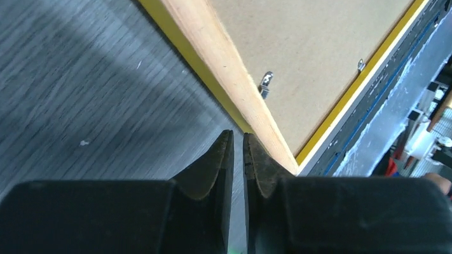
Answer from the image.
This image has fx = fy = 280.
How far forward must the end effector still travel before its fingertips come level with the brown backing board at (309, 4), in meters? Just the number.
0.063
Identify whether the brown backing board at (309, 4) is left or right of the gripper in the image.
right
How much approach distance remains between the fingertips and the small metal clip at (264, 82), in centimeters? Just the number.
3.0
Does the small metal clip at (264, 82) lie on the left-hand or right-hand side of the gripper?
right
